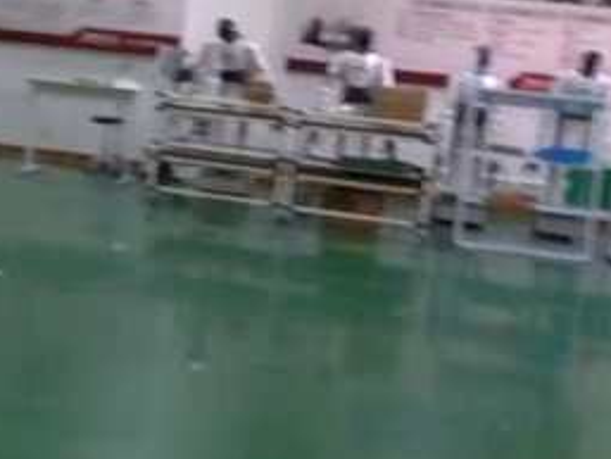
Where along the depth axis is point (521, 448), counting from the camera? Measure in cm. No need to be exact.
305 cm.
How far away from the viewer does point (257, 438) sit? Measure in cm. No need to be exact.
I'd estimate 286 cm.
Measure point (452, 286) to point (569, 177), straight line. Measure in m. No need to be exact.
approx 1.43 m
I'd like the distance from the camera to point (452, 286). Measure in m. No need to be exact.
It's roughly 5.02 m from the lens.
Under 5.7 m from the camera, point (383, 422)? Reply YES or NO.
YES
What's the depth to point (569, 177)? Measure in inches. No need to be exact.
Around 234 in.
